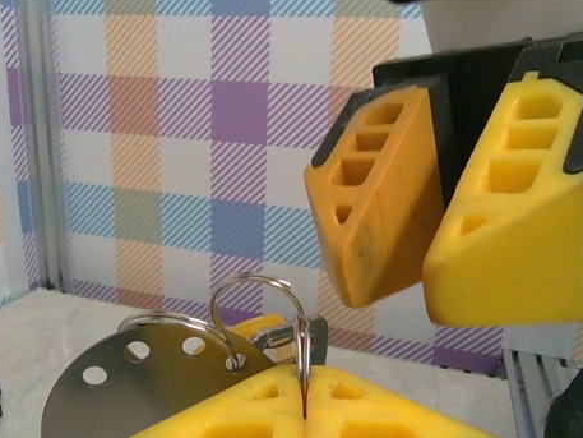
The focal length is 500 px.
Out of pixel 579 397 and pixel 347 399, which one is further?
pixel 579 397

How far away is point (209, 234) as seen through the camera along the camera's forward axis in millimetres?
788

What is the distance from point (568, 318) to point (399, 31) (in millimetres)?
597

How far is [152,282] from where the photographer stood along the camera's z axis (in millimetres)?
843

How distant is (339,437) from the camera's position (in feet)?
0.228

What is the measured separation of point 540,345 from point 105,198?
27.33 inches

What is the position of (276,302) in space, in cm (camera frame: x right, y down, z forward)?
(-2.3, 12.8, 77.9)

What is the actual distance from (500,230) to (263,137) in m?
0.647

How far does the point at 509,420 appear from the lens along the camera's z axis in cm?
53.9

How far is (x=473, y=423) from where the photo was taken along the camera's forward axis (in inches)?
20.96

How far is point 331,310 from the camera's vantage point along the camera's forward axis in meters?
0.755

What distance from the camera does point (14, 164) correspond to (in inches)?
31.24

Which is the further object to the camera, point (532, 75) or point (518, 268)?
point (532, 75)

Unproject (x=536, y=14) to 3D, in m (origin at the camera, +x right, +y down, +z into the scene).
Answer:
(0.071, -0.059, 0.141)

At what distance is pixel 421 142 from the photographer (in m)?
0.133

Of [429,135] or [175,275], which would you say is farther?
[175,275]

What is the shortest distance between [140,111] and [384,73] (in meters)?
0.672

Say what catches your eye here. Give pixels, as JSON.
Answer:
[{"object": "silver key", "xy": [115, 391]}, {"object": "keyring", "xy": [305, 345]}]
